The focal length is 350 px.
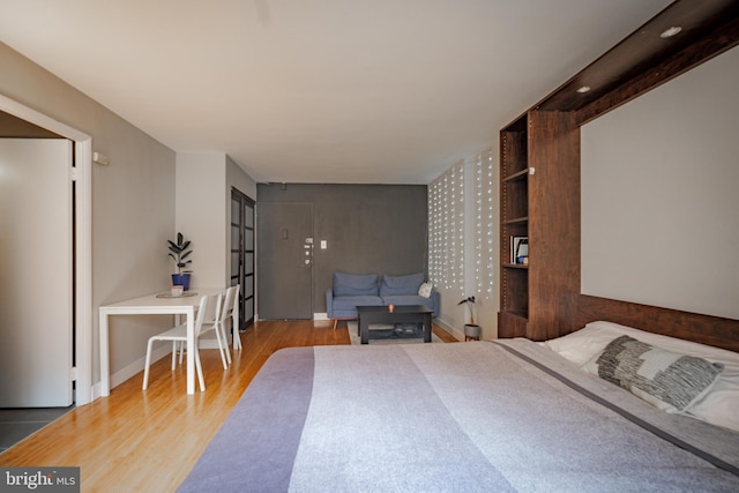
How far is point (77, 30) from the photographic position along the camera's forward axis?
1889 mm

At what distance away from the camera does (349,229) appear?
623 cm

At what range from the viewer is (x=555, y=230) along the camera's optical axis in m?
2.62

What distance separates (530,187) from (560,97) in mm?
666

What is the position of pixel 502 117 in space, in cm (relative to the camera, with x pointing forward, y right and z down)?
(315, 121, -118)

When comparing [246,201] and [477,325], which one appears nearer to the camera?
[477,325]

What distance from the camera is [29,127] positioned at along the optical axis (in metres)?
2.62

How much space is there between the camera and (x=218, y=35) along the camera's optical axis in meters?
1.91

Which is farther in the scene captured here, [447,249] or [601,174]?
[447,249]

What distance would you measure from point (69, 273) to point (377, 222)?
4.41 meters

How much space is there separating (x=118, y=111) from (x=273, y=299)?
3747mm

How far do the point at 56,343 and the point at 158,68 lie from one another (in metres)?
2.19

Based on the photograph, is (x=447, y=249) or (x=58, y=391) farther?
(x=447, y=249)

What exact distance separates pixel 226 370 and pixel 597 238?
347cm

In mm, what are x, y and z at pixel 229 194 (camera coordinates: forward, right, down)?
(4434, -1794, -664)

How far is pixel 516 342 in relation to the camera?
2262 millimetres

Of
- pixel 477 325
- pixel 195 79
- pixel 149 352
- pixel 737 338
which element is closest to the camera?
pixel 737 338

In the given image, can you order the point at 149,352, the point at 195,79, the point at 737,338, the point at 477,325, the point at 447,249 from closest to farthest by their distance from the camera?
the point at 737,338 → the point at 195,79 → the point at 149,352 → the point at 477,325 → the point at 447,249

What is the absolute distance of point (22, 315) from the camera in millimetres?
2639

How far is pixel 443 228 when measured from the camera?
5.50m

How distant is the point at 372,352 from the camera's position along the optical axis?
2.04 metres

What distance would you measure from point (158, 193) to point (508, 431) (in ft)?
13.4

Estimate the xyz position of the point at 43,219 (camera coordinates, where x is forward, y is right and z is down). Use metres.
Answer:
(2.63, -2.48, -0.20)
